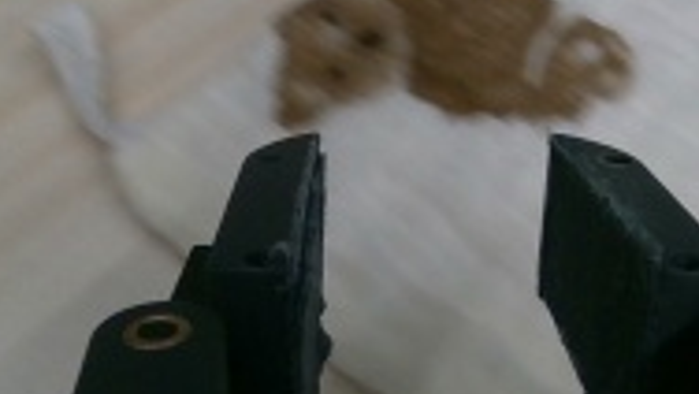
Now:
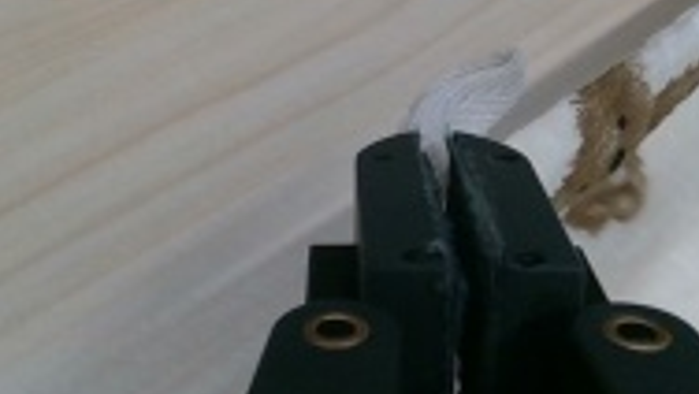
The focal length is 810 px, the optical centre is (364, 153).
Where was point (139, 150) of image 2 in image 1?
[60, 85]
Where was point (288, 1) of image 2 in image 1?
out of view
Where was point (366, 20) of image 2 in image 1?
out of view
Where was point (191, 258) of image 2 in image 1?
[129, 198]
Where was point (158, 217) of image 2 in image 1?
[88, 157]
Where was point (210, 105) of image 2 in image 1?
[134, 24]
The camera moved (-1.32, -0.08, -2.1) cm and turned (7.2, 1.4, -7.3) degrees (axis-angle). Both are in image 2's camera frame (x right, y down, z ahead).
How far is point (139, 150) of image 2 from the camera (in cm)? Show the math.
In image 1: (60, 85)
Lens distortion: small
Without the rotation = (60, 85) rotated by (-7.2, -1.4, 7.3) degrees = (44, 147)
Parallax in x = 44 - 139 = -95 px
Pixels from centre = 44 - 364 = -320 px
Depth = (focal length × move right - pixels from centre × move ahead) / parallax = (810 × (-1.32) - (-320) × (-2.1)) / (-95) = (-1069.2 - 672) / (-95) = -1741.2 / (-95) = 18.3 cm
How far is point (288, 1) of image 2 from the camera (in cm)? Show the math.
In image 1: out of view, so can't triangulate
Depth ≈ 21.1 cm
